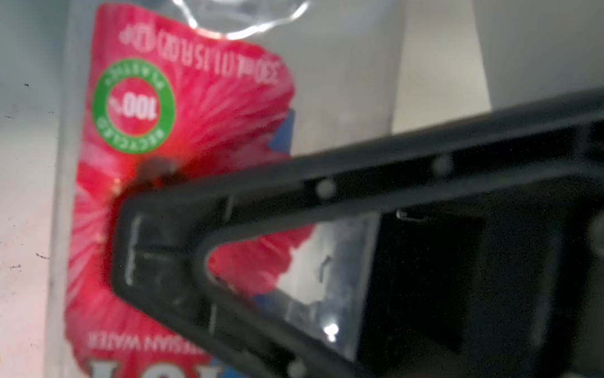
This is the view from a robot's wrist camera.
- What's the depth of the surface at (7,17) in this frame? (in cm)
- About 26.5 cm.
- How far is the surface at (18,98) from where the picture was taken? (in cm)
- About 24.9 cm.
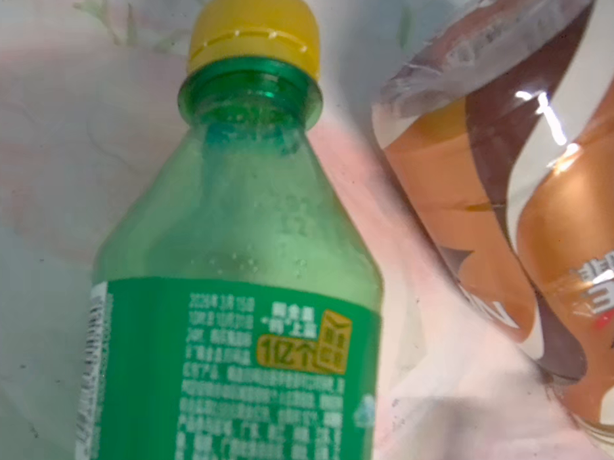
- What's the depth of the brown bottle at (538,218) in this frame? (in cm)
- About 12.9 cm.
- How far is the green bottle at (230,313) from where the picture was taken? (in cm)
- About 6.8 cm.
